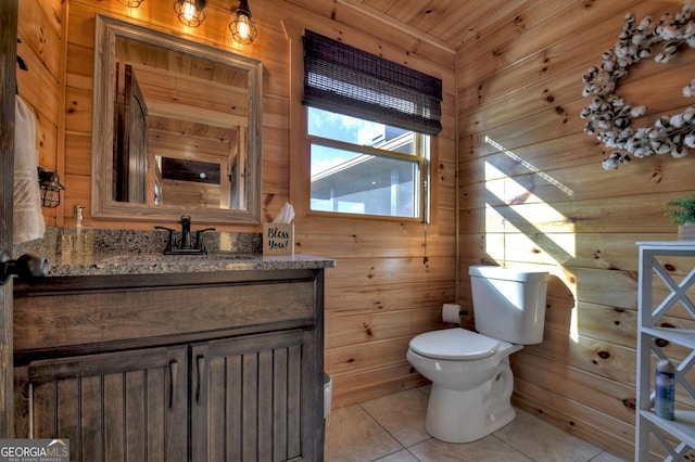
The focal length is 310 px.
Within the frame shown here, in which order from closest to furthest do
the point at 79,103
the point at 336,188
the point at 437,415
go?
the point at 79,103 < the point at 437,415 < the point at 336,188

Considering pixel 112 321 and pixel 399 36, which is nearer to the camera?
pixel 112 321

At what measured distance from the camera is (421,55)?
2.13 metres

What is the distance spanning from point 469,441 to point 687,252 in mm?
1210

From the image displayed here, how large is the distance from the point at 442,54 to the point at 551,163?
113 centimetres

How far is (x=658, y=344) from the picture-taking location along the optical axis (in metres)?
1.33

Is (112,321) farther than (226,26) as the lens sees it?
No

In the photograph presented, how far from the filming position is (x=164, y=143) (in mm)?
1471

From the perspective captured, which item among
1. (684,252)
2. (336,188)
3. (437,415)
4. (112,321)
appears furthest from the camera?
(336,188)

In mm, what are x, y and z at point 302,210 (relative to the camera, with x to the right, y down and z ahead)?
(-255, -114, 1731)

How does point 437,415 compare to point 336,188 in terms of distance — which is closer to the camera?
point 437,415

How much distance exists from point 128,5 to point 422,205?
6.20 feet

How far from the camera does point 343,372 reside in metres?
1.82

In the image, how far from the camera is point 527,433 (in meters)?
1.59

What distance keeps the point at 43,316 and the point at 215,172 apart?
3.00 feet

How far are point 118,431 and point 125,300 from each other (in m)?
0.38

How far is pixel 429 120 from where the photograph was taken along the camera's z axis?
211cm

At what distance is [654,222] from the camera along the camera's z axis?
135 cm

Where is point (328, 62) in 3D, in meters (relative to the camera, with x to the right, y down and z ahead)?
(-0.11, -0.98, 1.77)

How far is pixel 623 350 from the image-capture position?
1.43m

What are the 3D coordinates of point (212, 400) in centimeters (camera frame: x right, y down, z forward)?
(-45, 56, 101)

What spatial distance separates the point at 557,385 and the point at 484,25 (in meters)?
2.25

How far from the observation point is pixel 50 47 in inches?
46.6
